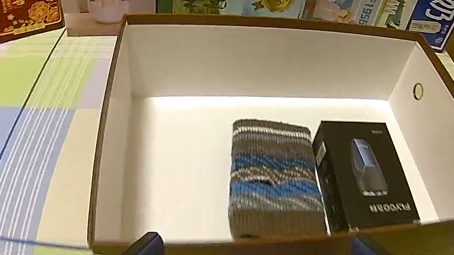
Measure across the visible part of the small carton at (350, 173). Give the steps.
Real span ≈ 8.8 cm
Edge pixels: (318, 178), (402, 167)
Span in the image = √((402 - 318)² + (178 - 167)²) = 85 px
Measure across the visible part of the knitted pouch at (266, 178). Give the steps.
Real span ≈ 8.4 cm
Edge pixels: (230, 179), (315, 177)
Span in the image = √((315 - 230)² + (179 - 177)²) = 85 px
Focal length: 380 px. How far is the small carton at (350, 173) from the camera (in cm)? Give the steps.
Depth = focal length × real span / span in the image = 380 × 8.8 / 85 = 39.3 cm
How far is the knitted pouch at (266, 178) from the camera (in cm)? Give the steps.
Depth = focal length × real span / span in the image = 380 × 8.4 / 85 = 37.6 cm
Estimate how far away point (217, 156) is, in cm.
40.3
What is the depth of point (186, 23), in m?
0.368
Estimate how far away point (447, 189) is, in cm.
37.9
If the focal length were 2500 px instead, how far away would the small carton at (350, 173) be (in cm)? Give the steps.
Depth = focal length × real span / span in the image = 2500 × 8.8 / 85 = 258.8 cm
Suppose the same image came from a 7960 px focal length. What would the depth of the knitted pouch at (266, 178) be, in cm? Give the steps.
Depth = focal length × real span / span in the image = 7960 × 8.4 / 85 = 786.6 cm
